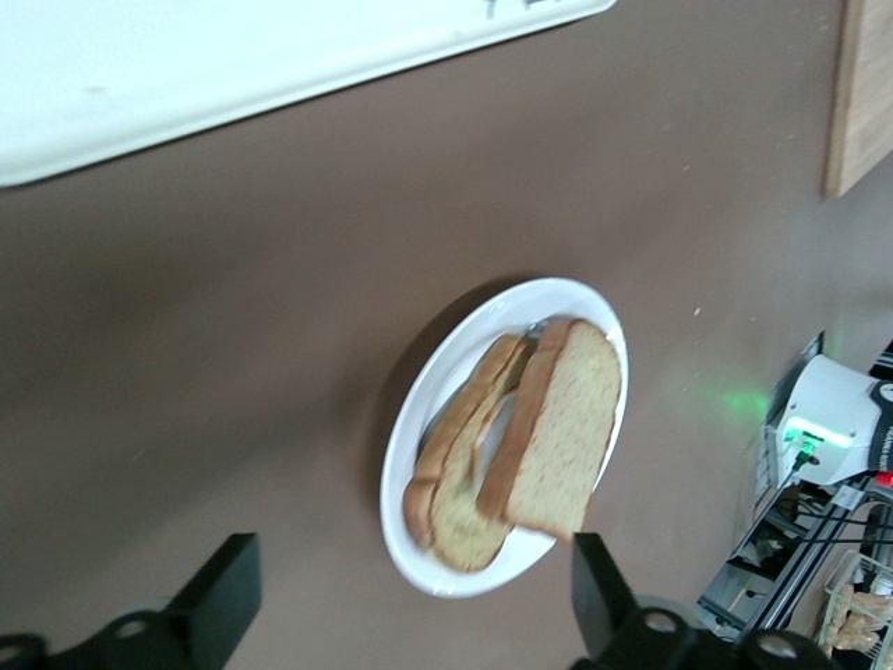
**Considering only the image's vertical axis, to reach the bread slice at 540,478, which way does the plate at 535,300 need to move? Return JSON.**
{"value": "down"}

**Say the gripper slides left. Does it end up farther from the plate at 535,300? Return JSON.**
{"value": true}

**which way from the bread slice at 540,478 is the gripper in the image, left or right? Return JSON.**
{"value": "left"}

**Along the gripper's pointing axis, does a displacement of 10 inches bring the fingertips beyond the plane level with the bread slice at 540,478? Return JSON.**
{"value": true}

